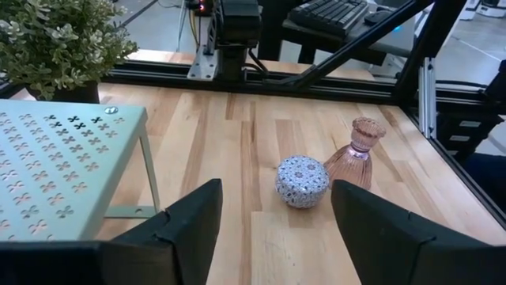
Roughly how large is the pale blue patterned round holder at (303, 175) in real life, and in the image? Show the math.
Actual size: about 6.1 cm
Edge pixels: (276, 181), (328, 181)
Size in the image = 328 - 276 = 52 px
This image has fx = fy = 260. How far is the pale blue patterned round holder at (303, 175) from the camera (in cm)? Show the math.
Depth = focal length * actual size / size in the image = 260 * 6.1 / 52 = 30.5 cm
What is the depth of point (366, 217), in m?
0.080
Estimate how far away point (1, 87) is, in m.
0.420
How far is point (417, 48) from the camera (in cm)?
47.1
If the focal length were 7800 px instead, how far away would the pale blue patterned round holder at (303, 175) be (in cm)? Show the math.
Depth = focal length * actual size / size in the image = 7800 * 6.1 / 52 = 915.0 cm
